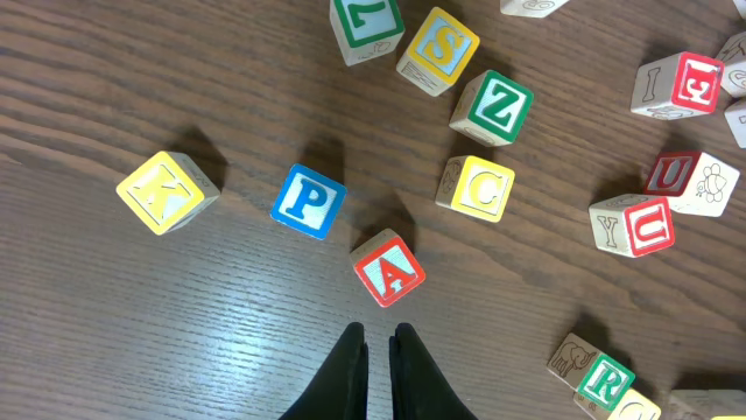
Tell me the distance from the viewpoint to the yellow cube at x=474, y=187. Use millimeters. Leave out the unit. 203
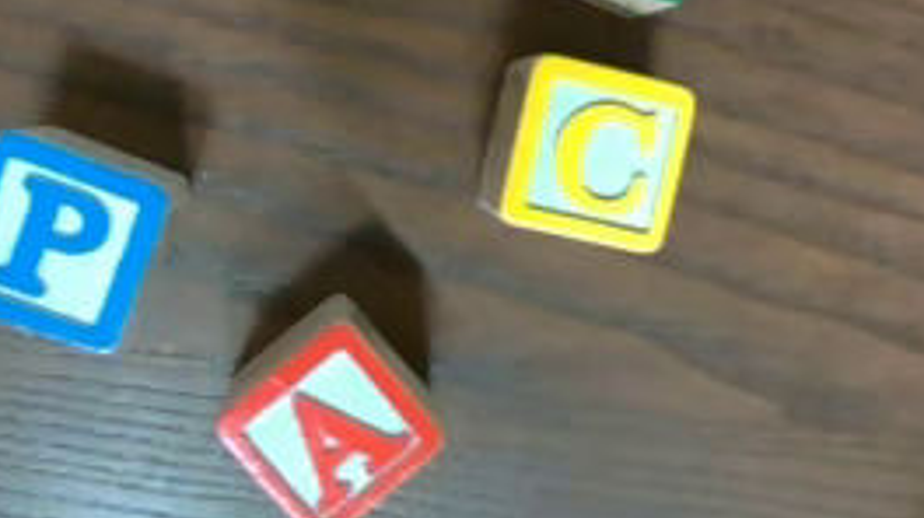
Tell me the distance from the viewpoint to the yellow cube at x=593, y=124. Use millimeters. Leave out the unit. 198
